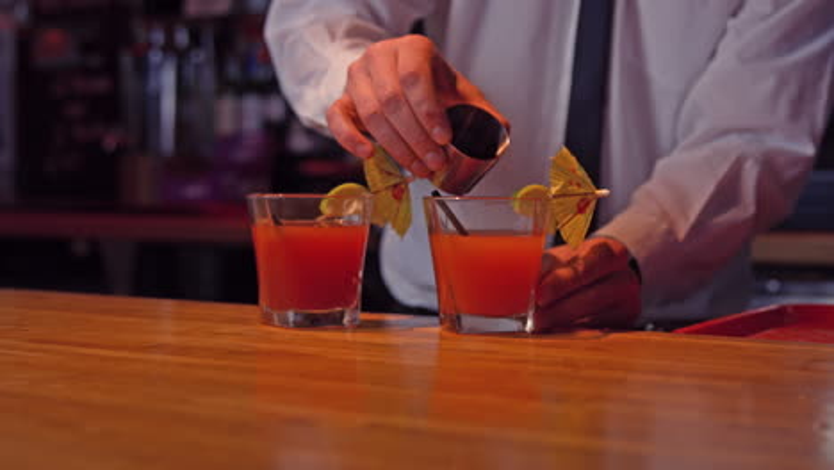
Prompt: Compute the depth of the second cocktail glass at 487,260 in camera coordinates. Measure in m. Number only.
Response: 0.929

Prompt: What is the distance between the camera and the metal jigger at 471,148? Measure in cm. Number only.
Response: 95.6

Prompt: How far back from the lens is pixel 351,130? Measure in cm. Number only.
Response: 100.2

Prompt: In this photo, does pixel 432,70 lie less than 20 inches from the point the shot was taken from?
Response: no

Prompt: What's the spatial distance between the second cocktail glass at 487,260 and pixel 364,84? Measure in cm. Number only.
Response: 16.2

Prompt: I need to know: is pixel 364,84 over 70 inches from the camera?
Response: no

